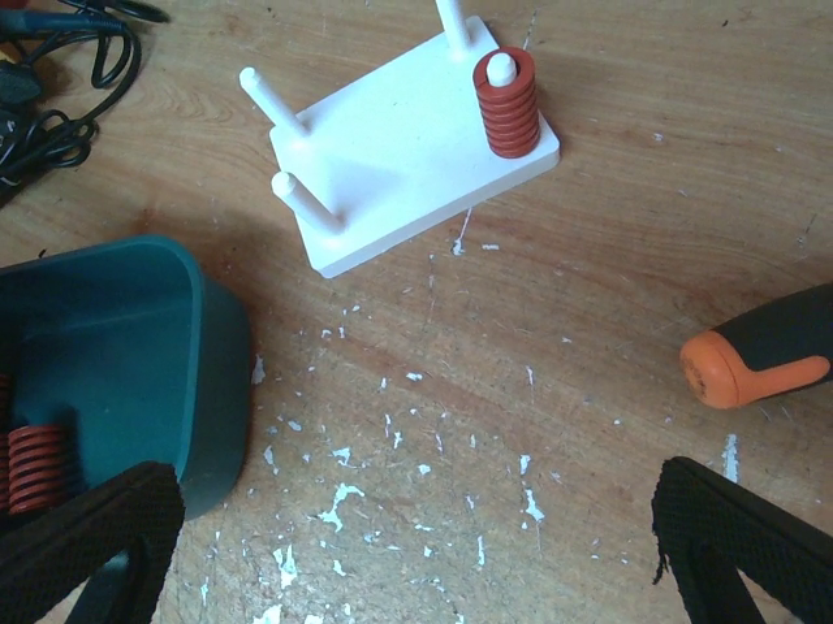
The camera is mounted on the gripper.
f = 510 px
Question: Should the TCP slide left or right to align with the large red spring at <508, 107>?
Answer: Right

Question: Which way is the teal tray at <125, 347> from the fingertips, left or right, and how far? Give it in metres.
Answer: Left by 0.202 m

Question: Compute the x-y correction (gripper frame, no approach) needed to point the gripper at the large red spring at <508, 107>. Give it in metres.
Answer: Right by 0.043 m; up by 0.050 m

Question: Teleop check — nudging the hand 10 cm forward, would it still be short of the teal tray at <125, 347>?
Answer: Yep

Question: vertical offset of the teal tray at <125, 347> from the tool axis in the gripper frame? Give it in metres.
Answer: Down by 0.106 m

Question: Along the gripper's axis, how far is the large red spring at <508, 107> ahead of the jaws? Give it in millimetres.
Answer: 196 mm

